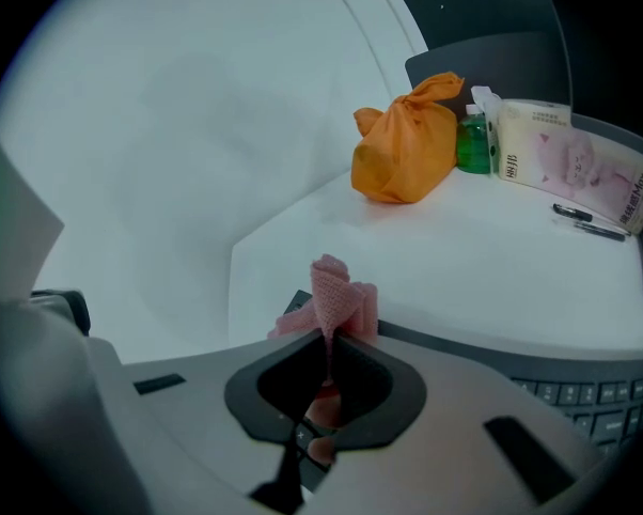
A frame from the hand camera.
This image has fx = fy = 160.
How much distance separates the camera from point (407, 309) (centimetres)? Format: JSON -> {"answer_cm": 13.2}
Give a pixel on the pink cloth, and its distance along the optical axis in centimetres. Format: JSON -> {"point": [343, 293], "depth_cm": 10.1}
